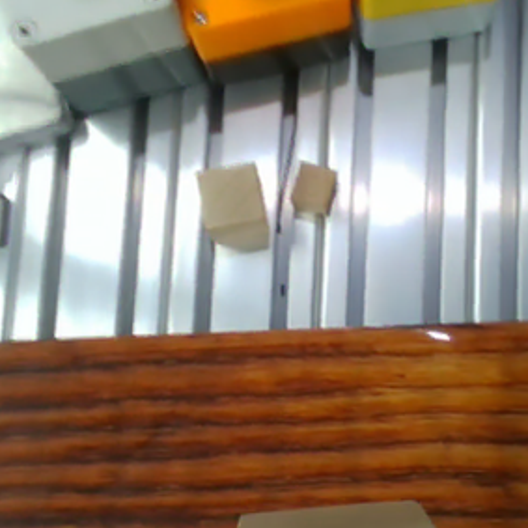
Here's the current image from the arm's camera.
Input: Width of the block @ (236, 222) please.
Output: 32 mm.
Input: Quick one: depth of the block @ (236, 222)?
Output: 415 mm.
